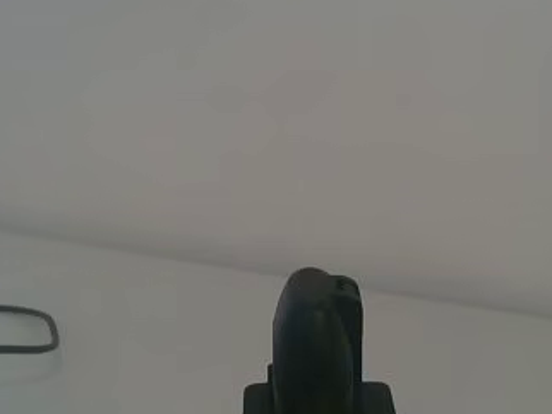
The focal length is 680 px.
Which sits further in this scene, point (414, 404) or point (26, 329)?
point (26, 329)

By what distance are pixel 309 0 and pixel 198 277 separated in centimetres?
24.9

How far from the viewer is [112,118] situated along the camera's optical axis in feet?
2.054

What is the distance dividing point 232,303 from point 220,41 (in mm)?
216

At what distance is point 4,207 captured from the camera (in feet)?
2.312

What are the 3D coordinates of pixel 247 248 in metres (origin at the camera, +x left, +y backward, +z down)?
(0.026, -0.630, 0.040)

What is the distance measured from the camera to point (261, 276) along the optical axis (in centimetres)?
60.6

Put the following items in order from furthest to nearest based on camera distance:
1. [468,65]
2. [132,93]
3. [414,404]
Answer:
1. [132,93]
2. [468,65]
3. [414,404]

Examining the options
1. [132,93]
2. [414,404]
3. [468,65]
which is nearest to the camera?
[414,404]

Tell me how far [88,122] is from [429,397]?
1.301 ft

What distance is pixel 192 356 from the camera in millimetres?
480

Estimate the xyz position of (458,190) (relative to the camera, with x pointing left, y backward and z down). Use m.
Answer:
(-0.148, -0.547, -0.013)

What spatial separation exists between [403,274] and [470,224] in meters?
0.075

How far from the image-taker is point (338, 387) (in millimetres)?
152

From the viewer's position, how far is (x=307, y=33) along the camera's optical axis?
53.8 cm

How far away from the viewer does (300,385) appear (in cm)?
15.2

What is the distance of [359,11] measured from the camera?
520mm

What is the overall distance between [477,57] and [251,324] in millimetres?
264

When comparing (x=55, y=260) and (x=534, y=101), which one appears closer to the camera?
(x=534, y=101)

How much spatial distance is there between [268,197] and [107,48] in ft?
0.626

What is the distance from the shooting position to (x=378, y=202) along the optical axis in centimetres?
57.3

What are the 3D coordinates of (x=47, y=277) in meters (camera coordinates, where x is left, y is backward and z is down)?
(0.199, -0.586, 0.062)

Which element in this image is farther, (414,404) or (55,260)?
(55,260)
